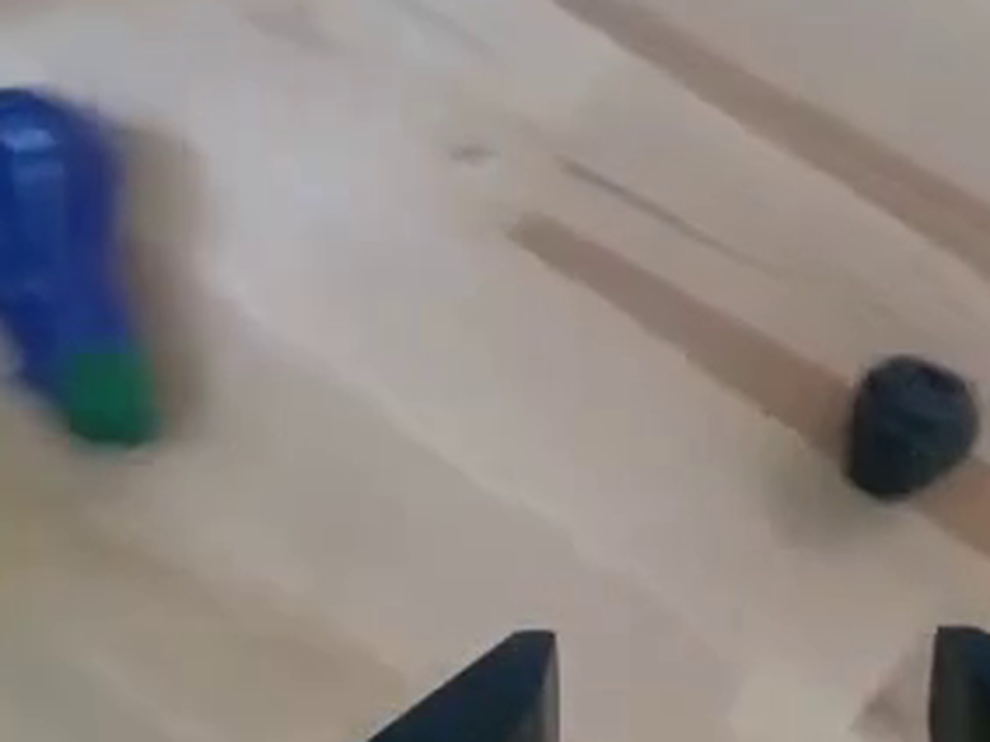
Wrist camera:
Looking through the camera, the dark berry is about 20.3 cm away.
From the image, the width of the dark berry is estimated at 2.3 cm.
